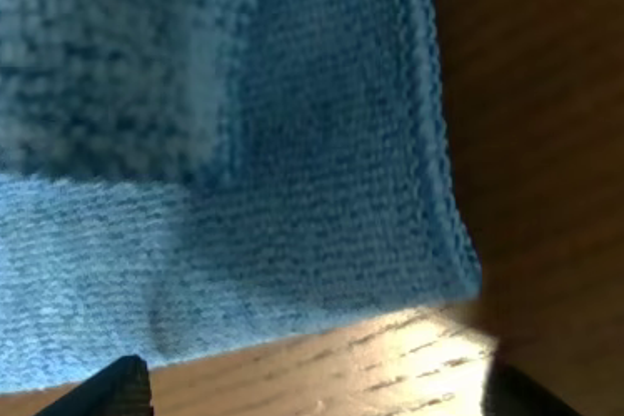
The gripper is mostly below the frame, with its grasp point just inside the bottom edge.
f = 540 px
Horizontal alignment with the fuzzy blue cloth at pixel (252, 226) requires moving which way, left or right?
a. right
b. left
b. left
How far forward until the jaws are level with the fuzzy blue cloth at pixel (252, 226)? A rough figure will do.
1cm
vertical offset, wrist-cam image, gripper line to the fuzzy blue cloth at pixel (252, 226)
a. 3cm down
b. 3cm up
b. 3cm up
